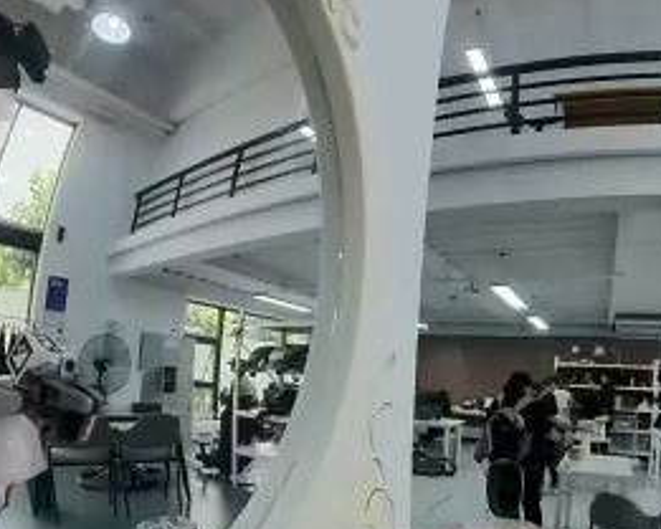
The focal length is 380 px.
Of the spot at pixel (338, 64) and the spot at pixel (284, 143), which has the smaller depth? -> spot at pixel (338, 64)
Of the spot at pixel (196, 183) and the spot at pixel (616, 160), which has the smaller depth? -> spot at pixel (616, 160)
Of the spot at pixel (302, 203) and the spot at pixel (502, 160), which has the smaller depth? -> spot at pixel (502, 160)
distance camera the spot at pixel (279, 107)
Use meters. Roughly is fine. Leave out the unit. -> 4.5
